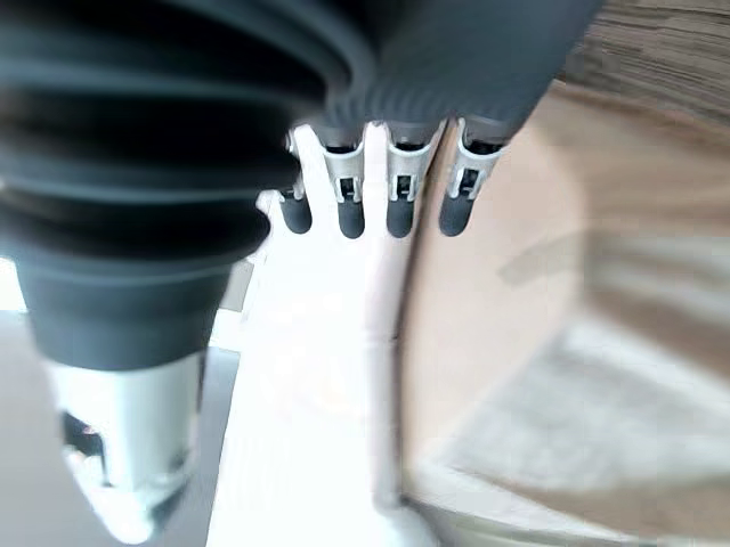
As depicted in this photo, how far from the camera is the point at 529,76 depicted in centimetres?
7.6

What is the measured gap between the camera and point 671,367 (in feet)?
0.571

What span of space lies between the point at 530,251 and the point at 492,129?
0.132m

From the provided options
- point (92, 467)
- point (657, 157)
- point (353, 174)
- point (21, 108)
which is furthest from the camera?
point (657, 157)

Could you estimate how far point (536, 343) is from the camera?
19.0cm

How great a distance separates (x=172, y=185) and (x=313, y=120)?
1.31 inches

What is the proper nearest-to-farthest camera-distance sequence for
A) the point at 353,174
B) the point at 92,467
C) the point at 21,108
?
the point at 21,108 < the point at 92,467 < the point at 353,174

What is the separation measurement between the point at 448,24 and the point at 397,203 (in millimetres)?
103

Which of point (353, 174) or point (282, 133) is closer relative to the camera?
point (282, 133)

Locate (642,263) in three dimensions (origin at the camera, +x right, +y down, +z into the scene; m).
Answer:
(0.145, -0.013, 0.178)

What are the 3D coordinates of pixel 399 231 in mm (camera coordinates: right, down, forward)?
(26, -29, 178)

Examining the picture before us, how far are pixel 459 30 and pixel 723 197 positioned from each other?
203mm

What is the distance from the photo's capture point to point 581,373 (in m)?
0.188

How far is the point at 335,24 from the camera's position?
5.5 cm

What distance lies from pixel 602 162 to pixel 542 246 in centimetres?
5.8

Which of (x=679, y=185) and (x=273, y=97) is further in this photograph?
(x=679, y=185)

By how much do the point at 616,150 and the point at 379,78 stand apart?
0.202 m

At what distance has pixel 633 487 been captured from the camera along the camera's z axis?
201 millimetres

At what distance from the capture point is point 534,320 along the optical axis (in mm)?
197

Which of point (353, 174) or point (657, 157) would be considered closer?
point (353, 174)

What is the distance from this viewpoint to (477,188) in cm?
13.8

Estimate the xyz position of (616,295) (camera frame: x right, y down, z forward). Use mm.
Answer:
(132, 2, 178)

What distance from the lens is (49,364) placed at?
0.066 metres
